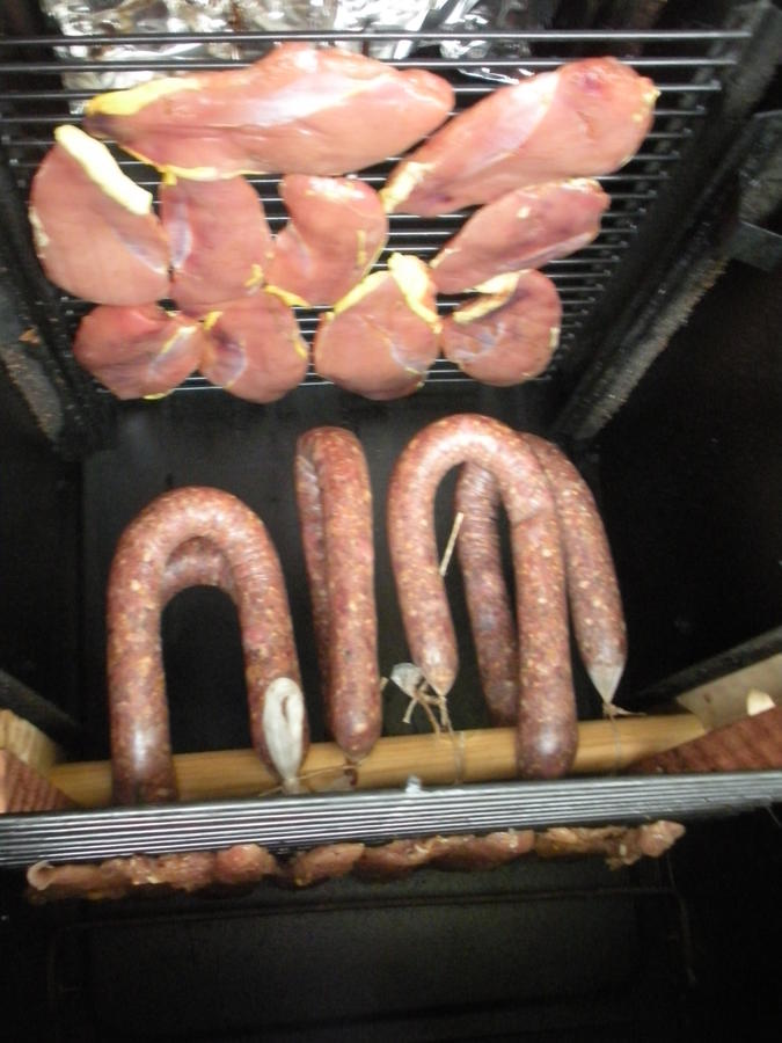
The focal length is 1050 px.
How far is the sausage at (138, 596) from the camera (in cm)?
70.2
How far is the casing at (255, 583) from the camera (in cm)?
70.2
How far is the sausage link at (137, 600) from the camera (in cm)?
70.2
